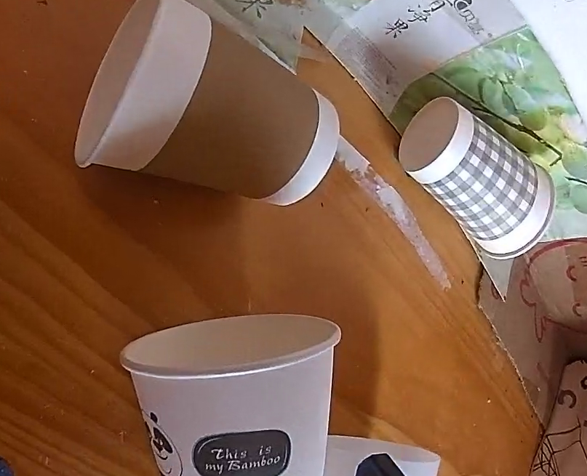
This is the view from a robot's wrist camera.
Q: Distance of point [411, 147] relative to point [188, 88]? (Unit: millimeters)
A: 161
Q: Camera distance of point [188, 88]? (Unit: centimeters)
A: 12.4
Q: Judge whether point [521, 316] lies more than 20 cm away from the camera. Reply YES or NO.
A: YES
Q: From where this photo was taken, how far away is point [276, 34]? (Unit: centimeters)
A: 23.1
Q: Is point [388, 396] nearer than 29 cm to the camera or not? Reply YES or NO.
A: YES
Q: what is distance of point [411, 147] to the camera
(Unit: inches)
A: 9.9
